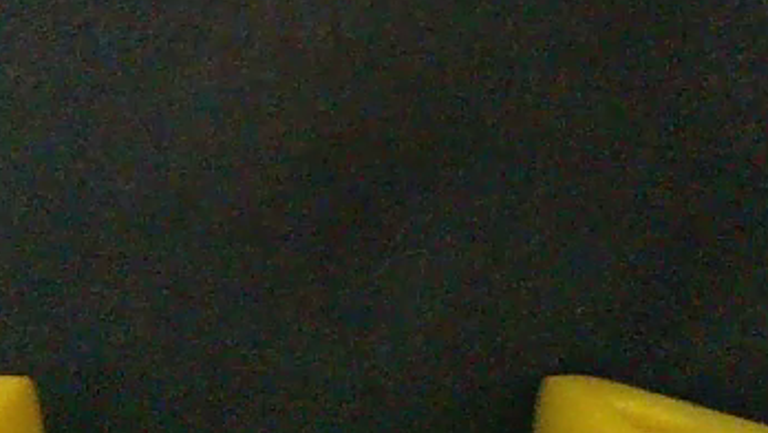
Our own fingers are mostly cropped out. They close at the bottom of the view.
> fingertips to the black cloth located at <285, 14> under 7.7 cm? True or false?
True
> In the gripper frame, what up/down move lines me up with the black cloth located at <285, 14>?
Up by 3.5 cm
